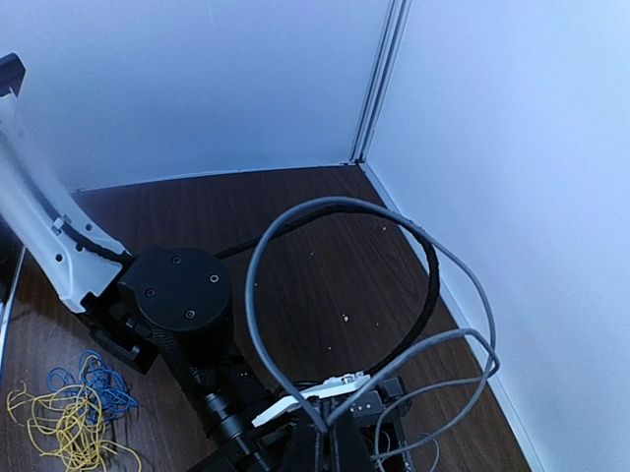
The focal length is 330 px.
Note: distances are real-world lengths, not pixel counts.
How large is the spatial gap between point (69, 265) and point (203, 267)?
0.11 metres

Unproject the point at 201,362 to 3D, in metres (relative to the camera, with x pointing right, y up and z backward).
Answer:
(-0.076, -0.082, -0.194)

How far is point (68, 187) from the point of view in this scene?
58.2 centimetres

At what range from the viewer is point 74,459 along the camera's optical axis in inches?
10.06

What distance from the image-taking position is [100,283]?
0.21 metres

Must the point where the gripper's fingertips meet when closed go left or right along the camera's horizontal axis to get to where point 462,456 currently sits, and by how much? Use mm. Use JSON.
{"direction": "right", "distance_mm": 187}

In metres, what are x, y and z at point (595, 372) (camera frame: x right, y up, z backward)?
(0.339, -0.170, -0.289)

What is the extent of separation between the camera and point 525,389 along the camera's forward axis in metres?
0.39

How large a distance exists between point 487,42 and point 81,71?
0.67 metres

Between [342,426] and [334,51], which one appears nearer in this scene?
[342,426]

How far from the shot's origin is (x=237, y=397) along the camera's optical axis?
0.20m

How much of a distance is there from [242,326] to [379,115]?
1.740 ft

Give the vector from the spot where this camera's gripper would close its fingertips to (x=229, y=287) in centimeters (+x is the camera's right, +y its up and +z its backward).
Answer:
(-5.3, 2.4, -9.1)

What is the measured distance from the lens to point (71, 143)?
52.3 centimetres

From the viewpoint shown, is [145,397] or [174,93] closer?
[145,397]

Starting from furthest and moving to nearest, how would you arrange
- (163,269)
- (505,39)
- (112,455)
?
(505,39)
(112,455)
(163,269)

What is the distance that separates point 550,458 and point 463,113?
1.814 ft

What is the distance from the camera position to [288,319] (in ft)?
1.51

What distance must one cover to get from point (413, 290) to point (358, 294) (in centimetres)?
9.8

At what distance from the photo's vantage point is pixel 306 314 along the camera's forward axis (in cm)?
47.0

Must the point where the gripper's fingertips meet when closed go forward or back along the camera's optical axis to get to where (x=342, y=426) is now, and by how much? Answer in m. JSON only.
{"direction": "back", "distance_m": 0.018}

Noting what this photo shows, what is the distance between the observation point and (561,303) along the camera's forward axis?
0.34 meters

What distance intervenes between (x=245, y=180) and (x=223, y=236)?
15.5 centimetres

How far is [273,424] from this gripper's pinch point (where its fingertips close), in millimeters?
119

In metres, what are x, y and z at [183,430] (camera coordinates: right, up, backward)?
(-0.161, -0.232, -0.325)

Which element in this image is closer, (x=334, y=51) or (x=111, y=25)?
(x=111, y=25)

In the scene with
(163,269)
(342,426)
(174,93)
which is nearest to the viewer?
(342,426)
